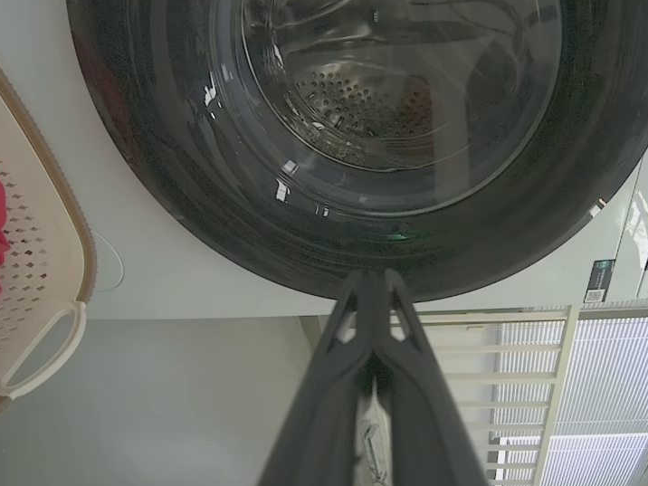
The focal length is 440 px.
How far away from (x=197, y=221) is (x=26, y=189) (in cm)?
18.5

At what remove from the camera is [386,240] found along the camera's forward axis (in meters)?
0.505

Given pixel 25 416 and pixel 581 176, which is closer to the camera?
pixel 581 176

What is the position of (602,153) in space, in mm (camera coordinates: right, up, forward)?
(249, 81, 358)

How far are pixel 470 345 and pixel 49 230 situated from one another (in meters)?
1.529

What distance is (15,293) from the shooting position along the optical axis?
0.529 m

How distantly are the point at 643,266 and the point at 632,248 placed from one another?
0.036 metres

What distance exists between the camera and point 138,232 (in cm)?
52.9

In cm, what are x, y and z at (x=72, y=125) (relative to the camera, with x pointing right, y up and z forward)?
(-25.9, 12.3, 48.4)

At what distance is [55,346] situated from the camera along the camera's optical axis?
524 millimetres

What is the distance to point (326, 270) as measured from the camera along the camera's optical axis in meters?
0.512

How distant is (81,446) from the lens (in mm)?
715

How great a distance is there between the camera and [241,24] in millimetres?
408

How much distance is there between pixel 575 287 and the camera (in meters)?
0.469

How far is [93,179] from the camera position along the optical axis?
509 millimetres

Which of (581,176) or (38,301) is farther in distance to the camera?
(38,301)

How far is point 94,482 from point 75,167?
0.531 meters

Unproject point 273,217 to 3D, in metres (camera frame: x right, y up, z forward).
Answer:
(-0.054, 0.028, 0.499)

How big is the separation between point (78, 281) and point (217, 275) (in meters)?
0.152

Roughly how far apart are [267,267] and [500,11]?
0.339 meters
